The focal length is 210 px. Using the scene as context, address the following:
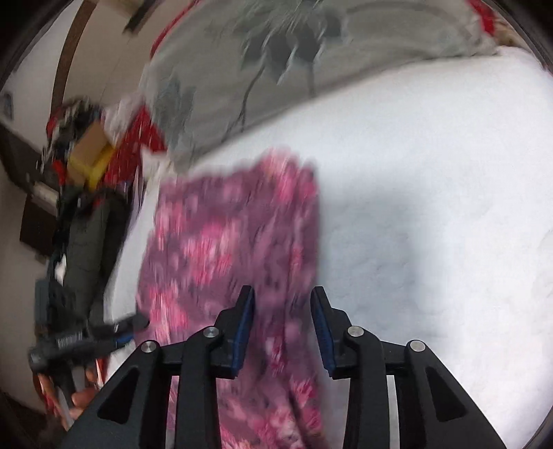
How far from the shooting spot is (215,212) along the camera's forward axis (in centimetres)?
17.5

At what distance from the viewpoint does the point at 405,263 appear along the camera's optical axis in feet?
0.372

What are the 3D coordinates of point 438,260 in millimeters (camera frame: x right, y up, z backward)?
(95, -15, -101)

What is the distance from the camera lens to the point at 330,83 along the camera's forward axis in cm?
21.2

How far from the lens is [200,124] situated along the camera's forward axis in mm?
302

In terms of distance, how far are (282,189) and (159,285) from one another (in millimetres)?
149

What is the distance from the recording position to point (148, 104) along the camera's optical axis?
0.322 meters

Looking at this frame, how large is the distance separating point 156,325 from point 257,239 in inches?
5.30

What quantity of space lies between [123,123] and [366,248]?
769 mm

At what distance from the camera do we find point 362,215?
14.3 centimetres

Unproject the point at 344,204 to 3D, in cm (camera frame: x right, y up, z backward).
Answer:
(4.8, 2.3, -15.4)

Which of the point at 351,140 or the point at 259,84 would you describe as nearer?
the point at 351,140

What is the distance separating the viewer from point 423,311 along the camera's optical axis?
9.6 centimetres

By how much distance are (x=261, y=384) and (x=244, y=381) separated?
12mm

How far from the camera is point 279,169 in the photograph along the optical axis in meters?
0.157

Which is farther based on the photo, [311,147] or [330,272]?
[311,147]

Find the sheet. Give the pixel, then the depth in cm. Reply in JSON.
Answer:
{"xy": [432, 207], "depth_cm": 11.3}

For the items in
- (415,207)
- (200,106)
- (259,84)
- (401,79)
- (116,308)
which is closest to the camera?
(415,207)
